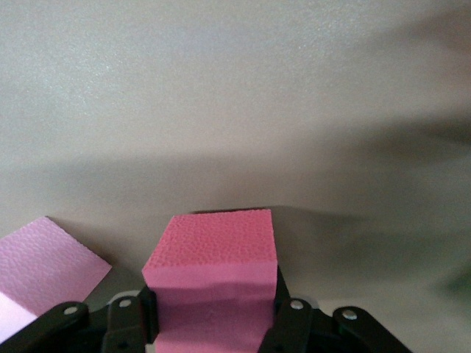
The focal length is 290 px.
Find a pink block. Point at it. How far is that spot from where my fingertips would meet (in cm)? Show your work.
Where the fingertips would meet: at (219, 287), depth ≈ 16.4 cm
Pink block: at (210, 270), depth ≈ 12.1 cm
Ahead = object depth − fingertip depth = 12.1 − 16.4 = -4.3 cm
Right of the fingertips ≈ -0.1 cm
Down from the fingertips ≈ -2.4 cm
Total distance = √(ahead² + right² + down²) = √((-4.3)² + (-0.1)² + (-2.4)²) = 4.9 cm
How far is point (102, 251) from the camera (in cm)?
19.6
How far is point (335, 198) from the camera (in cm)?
17.6
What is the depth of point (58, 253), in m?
0.18
